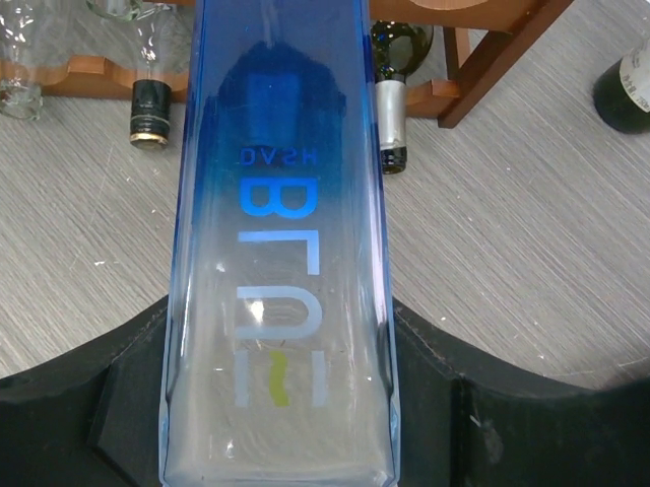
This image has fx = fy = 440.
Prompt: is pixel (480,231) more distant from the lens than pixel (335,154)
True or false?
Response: true

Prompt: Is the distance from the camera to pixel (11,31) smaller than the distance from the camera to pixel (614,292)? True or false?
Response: true

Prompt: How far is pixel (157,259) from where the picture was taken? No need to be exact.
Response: 13 inches

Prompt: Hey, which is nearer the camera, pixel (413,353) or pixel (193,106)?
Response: pixel (413,353)

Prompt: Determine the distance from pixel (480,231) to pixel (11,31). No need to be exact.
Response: 16 inches

